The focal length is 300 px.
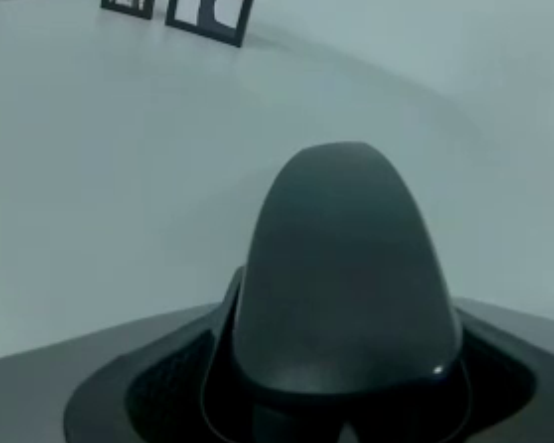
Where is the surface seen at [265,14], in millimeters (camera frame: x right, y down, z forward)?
(-48, -516, 650)

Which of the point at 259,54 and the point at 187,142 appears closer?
the point at 187,142

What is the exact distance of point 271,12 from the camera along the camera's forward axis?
2.117 feet

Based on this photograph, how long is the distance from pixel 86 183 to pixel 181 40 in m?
0.357

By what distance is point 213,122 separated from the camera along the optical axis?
27.7cm

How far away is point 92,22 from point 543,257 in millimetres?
699

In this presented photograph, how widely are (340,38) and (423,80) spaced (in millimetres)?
254

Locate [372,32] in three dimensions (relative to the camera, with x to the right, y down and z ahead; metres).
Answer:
(0.228, -0.470, 0.625)

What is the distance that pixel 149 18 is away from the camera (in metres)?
0.459

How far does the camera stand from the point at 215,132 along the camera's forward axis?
266 mm

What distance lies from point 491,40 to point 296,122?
673 millimetres

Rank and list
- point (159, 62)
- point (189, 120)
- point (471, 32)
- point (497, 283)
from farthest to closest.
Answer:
point (471, 32) > point (159, 62) > point (189, 120) > point (497, 283)

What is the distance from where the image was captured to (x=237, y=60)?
16.49 inches

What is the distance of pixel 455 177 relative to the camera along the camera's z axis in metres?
0.323

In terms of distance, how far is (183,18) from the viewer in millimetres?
450

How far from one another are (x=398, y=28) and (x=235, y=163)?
0.651 metres

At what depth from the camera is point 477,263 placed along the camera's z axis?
0.716 feet

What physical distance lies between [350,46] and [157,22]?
463 mm

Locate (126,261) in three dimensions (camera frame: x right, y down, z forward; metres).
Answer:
(-0.081, 0.023, 0.159)

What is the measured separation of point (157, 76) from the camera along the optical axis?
31.6cm

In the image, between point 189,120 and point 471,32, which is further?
point 471,32

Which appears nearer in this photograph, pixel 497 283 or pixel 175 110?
pixel 497 283

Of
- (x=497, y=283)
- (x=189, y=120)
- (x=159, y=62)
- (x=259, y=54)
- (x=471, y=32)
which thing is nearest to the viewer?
(x=497, y=283)
